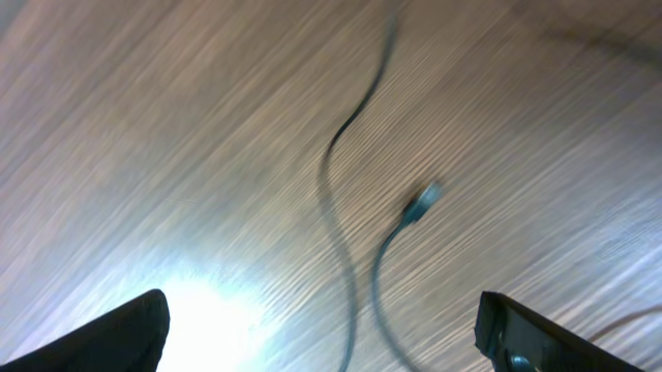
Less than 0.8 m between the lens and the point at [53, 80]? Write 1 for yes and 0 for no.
1

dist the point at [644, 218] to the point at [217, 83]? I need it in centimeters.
31.9 cm

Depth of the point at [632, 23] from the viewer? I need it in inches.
8.4 in

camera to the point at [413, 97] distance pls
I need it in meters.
0.243 m

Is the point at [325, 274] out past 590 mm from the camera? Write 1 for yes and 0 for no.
0

